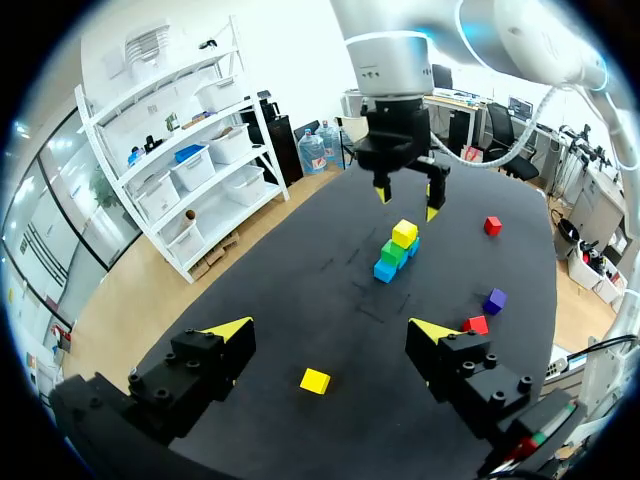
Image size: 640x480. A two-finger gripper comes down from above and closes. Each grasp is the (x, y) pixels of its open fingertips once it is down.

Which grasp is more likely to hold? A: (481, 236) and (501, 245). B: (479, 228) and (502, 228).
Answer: B

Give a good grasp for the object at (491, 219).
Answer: [[481, 225], [500, 232]]

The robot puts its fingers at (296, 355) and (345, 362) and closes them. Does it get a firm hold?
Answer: No

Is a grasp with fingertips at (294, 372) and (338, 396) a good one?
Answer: Yes

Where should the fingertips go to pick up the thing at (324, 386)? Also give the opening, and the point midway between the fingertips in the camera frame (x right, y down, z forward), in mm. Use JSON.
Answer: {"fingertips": [[300, 376], [334, 387]], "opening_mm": 52, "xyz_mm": [-18, 198, 255]}

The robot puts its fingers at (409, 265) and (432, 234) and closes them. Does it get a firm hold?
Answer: No

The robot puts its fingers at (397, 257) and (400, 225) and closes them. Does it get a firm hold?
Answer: Yes

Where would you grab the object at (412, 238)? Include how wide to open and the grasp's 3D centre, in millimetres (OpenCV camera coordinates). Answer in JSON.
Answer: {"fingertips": [[382, 236], [412, 259]], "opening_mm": 68, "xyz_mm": [111, 5, 335]}

